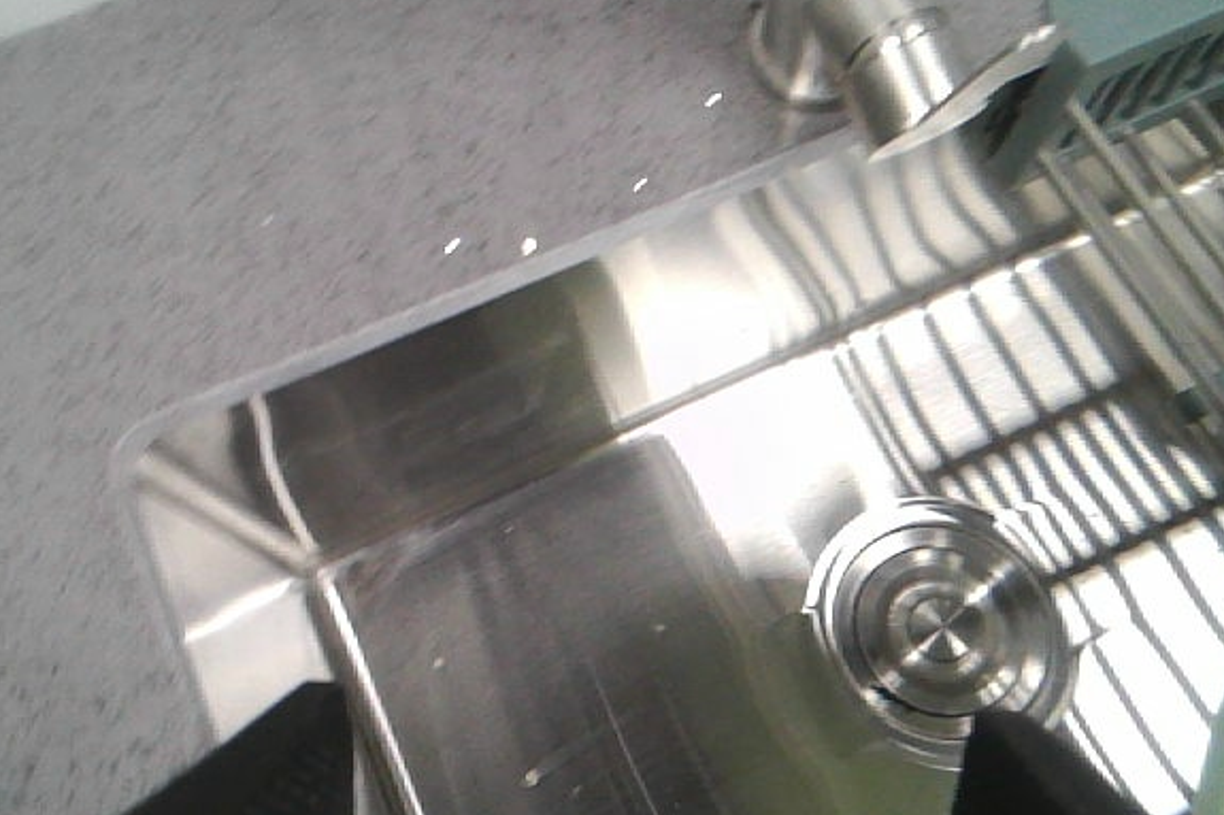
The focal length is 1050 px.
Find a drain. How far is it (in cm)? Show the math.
Position in the image: (931, 603)
Edge pixels: (848, 673), (1040, 577)
Span in the image = √((1040 − 848)² + (673 − 577)²) = 215 px
Real span ≈ 11.4 cm
Distance = focal length × real span / span in the image = 1050 × 11.4 / 215 = 55.7 cm
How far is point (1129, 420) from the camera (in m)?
0.571
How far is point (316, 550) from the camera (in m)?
0.472
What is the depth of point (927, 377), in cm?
57.3
